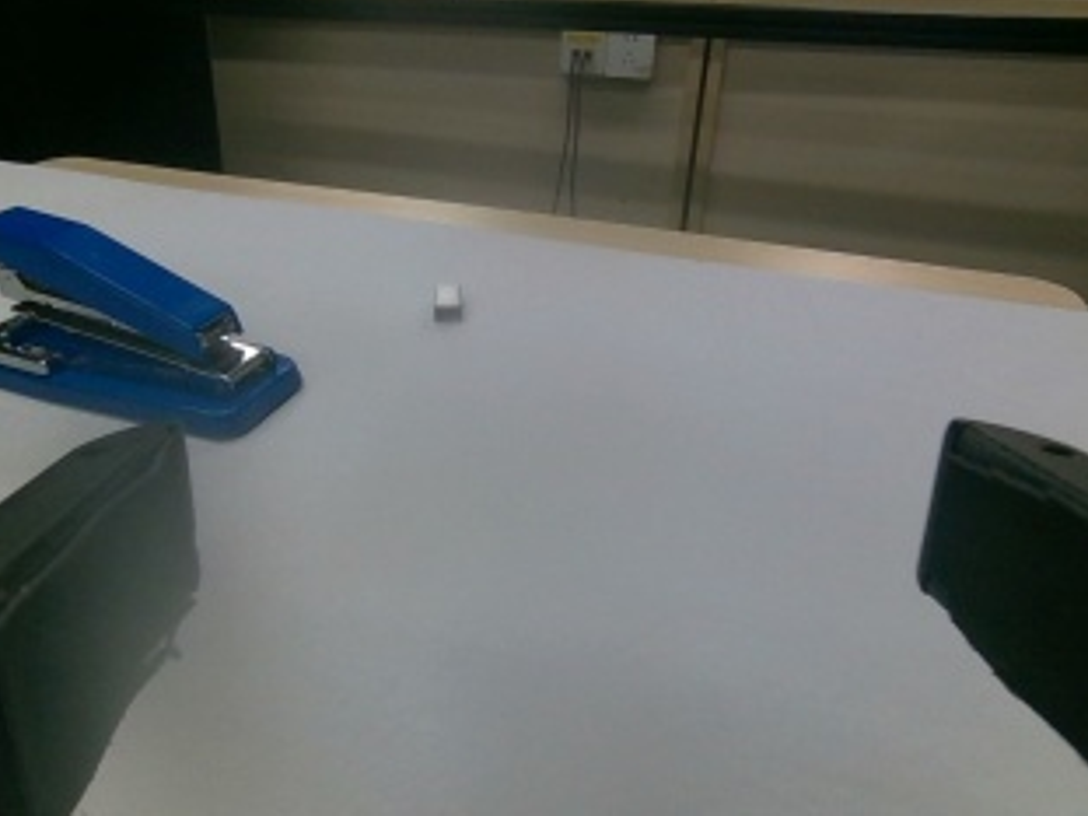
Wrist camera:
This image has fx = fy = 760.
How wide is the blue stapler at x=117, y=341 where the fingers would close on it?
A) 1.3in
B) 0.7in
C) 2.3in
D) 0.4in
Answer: C)
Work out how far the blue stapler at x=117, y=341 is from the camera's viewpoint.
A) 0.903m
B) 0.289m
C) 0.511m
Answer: B)
